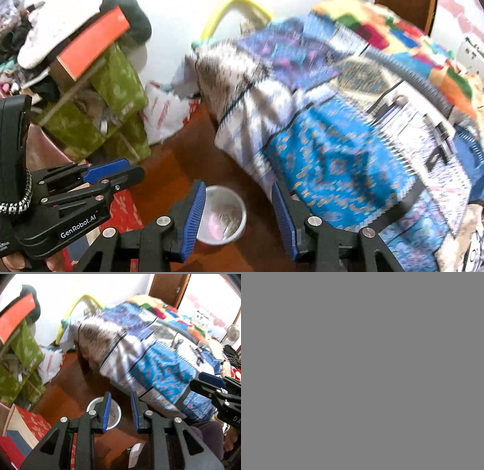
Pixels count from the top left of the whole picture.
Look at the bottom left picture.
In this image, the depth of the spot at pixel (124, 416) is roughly 0.649 meters.
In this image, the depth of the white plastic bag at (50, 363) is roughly 0.631 meters.
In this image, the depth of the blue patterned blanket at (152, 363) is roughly 0.360 meters.
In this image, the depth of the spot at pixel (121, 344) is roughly 0.359 meters.
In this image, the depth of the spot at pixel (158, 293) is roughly 1.934 meters.
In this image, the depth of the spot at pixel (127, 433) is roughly 0.580 meters.
